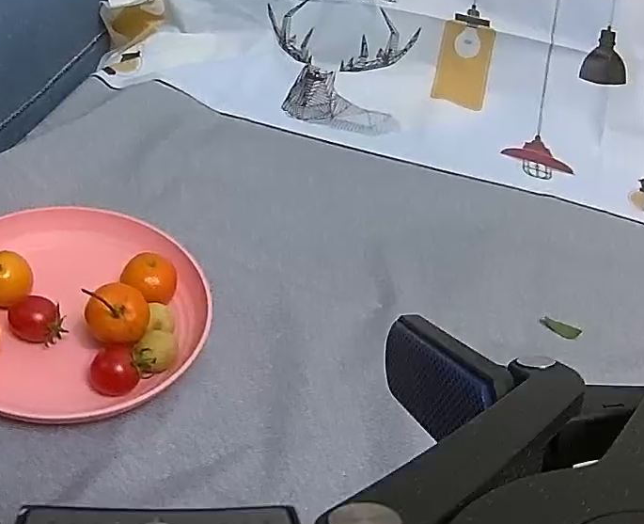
Prompt: Distance of the spot at x=229, y=207 from the lens in cm? Leave out the unit.
Response: 59.5

Prompt: Distance of the spot at x=158, y=262 from the lens in cm? Leave out the unit.
Response: 47.8

Prompt: Distance of the spot at x=26, y=262 from the lens in cm? Leave out the unit.
Response: 48.3

